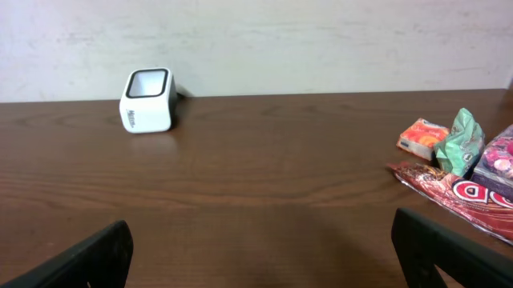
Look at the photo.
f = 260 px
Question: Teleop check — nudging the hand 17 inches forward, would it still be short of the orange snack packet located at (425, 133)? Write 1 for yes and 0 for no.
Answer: 0

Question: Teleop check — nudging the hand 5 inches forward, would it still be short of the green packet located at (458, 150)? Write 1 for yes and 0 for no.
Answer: 1

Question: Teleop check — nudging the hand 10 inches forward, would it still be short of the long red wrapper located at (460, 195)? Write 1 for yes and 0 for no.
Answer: 0

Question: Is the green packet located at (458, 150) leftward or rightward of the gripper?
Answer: right

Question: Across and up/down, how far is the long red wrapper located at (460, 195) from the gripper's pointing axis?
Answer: right: 9.4 inches and down: 4.3 inches

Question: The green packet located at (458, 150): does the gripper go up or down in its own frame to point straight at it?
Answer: down

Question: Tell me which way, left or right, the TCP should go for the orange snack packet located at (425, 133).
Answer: right

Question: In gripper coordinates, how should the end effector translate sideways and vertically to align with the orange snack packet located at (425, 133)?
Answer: right: 10.1 inches and down: 3.1 inches

